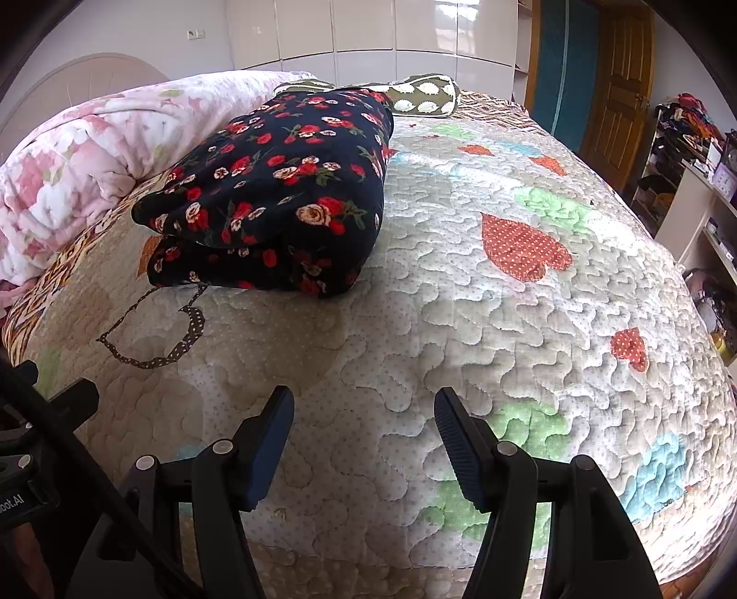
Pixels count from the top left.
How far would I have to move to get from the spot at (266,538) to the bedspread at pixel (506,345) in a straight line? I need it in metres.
0.18 metres
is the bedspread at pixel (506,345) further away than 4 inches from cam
yes
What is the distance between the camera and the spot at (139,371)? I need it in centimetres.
16 centimetres
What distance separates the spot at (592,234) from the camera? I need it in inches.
9 inches
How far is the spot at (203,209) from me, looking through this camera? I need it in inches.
6 inches
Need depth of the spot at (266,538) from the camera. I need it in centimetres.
10 centimetres
